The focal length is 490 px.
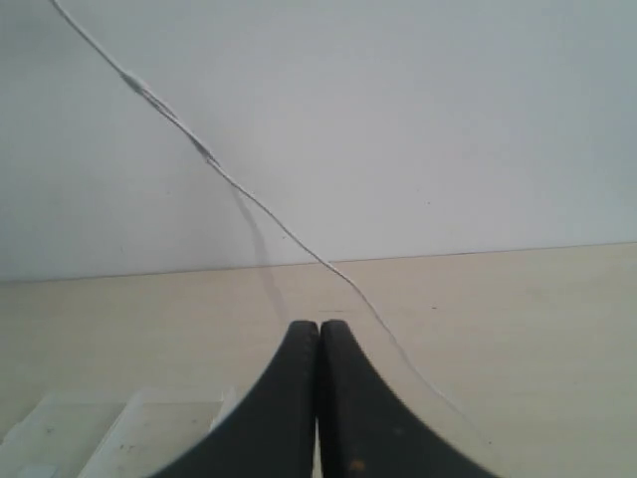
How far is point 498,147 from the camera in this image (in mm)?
612

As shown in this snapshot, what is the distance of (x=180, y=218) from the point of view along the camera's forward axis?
697 millimetres

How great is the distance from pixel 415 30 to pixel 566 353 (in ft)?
1.233

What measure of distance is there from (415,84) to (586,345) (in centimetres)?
33.5

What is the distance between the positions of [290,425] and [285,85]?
22.30 inches

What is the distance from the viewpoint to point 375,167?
637 mm

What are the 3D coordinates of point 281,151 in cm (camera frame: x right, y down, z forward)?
(-4.7, -8.9, 64.1)

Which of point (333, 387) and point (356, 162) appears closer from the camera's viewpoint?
point (333, 387)

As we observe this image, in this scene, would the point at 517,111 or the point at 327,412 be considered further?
the point at 517,111

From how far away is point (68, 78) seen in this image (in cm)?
62.8

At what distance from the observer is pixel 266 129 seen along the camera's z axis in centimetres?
63.0

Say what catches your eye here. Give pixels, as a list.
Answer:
- cable [261,207]

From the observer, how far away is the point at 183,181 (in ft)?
2.209

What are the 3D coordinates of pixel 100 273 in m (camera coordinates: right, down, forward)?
(-0.328, 0.081, 0.748)

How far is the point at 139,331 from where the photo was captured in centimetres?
58.7

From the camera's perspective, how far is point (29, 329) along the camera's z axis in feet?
2.039

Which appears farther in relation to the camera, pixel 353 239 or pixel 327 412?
pixel 353 239

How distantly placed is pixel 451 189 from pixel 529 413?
31.1 centimetres
